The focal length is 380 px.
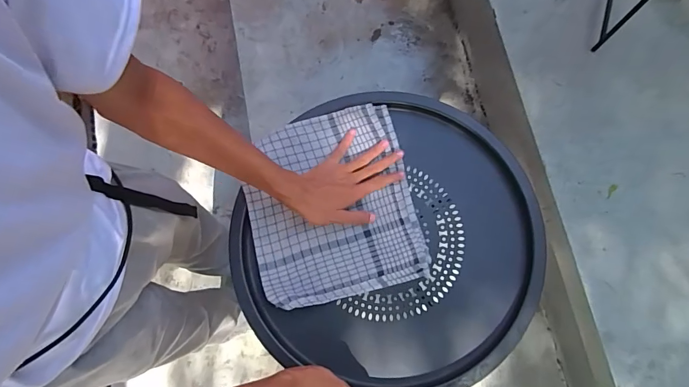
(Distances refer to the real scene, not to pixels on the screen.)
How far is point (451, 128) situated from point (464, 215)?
0.14 meters

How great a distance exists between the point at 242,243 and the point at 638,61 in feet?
3.08

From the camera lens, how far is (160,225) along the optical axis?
631mm

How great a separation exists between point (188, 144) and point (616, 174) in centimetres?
84.5

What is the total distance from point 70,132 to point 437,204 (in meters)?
0.46

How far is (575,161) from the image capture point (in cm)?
81.2

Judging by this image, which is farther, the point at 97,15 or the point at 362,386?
the point at 362,386

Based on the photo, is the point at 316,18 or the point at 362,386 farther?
the point at 316,18

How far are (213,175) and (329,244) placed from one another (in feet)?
3.28

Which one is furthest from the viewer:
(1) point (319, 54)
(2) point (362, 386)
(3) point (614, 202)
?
(1) point (319, 54)

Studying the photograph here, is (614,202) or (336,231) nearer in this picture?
(336,231)

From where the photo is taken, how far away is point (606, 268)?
2.477 ft

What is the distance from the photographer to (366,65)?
1.19 meters

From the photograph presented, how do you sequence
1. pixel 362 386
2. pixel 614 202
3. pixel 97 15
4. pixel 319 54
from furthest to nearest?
pixel 319 54 → pixel 614 202 → pixel 362 386 → pixel 97 15

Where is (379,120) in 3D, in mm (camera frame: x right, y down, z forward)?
(55, -114, 601)

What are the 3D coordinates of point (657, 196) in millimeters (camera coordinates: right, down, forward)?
(655, 5, 799)

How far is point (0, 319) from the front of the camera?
0.25 m

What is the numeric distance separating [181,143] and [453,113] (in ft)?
1.29

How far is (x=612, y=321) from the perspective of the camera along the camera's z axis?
732 mm

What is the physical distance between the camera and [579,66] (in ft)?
2.83

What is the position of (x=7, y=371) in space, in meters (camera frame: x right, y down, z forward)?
(-0.236, 0.125, 0.267)

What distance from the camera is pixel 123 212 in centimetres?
54.1

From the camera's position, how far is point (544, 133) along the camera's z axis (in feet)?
2.69
